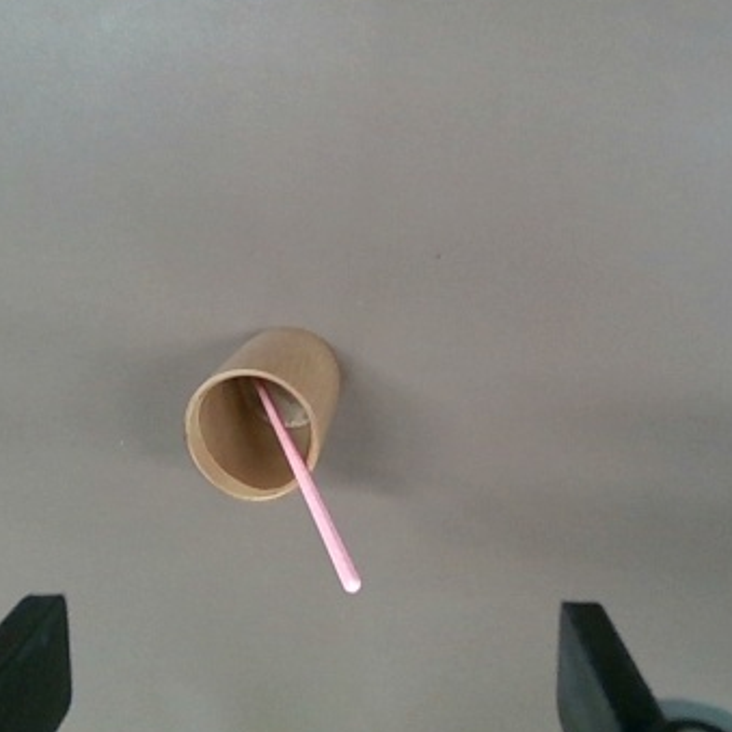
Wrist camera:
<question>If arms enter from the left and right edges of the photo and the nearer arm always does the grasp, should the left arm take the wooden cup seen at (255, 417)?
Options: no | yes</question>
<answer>yes</answer>
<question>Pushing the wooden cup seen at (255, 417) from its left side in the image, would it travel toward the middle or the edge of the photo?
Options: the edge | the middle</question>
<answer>the middle</answer>
